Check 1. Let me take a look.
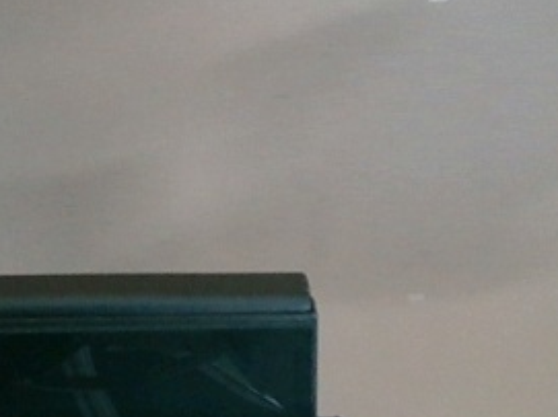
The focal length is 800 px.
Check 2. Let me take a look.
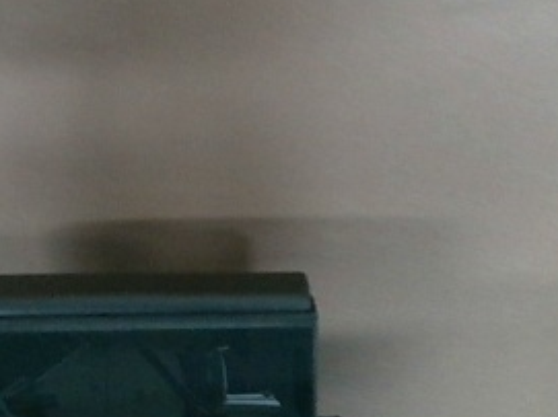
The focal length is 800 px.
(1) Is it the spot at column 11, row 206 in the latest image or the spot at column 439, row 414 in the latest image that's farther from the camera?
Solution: the spot at column 439, row 414 in the latest image
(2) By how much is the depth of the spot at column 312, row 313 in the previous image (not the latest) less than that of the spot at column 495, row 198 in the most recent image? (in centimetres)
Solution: 2.3cm
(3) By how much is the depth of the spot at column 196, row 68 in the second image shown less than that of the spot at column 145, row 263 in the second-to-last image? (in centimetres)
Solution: 10.6cm
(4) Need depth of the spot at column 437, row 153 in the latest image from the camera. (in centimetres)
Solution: 15.8cm
